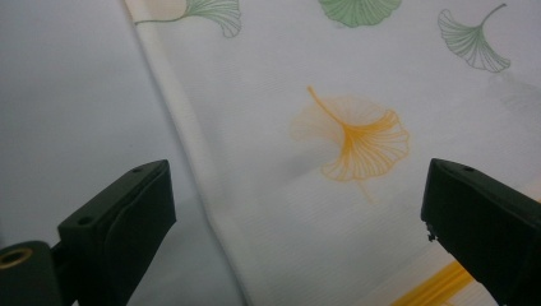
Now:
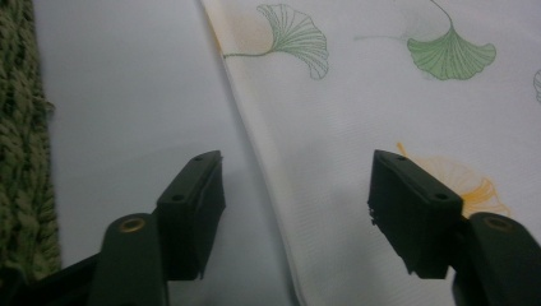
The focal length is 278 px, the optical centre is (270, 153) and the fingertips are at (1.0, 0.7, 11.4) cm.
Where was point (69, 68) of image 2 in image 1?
out of view
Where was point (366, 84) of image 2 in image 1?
[278, 37]
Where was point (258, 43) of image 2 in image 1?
[171, 10]
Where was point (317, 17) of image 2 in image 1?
out of view
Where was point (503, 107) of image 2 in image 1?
[409, 47]
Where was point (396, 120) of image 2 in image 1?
[306, 67]
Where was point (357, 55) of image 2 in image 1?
[270, 12]
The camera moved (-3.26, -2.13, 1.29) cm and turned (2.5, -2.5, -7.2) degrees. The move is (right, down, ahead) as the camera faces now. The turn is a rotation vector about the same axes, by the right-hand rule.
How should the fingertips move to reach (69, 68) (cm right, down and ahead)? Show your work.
Same point in image 1: out of view, so can't triangulate
Depth by eye ≈ 12.6 cm
Right of the camera = (x − centre x) × depth / focal length = (69 − 270) × 12.6 / 278 = -9.1 cm
Down from the camera = (y − centre y) × depth / focal length = (68 − 153) × 12.6 / 278 = -3.9 cm
Offset = (right, down, depth) − fingertips = (-9.1, -3.9, 12.6) − (1.0, 0.7, 11.4) = (-10.1, -4.6, 1.2) cm
If I closed now, would that point be between the fingertips? no
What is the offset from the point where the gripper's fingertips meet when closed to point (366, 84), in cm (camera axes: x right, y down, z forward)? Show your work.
Same point in image 1: (278, 37)
Lens distortion: small
With the camera's turn undone = (278, 37) rotated by (-2.5, 2.5, 7.2) degrees = (303, 53)
Parallax in x = 303 − 366 = -63 px
Pixels from centre = 303 − 270 = 33 px
Depth = (focal length × move right − pixels from centre × move ahead) / parallax = (278 × (-3.26) − 33 × 1.29) / (-63) = (-906.28 − 42.57) / (-63) = -948.85 / (-63) = 15.1 cm
Right of the camera = (x − centre x) × depth / focal length = (366 − 270) × 15.1 / 278 = 5.2 cm
Down from the camera = (y − centre y) × depth / focal length = (84 − 153) × 15.1 / 278 = -3.7 cm
Offset = (right, down, depth) − fingertips = (5.2, -3.7, 15.1) − (1.0, 0.7, 11.4) = (4.2, -4.4, 3.7) cm
If I closed now, would that point be between the fingertips? no
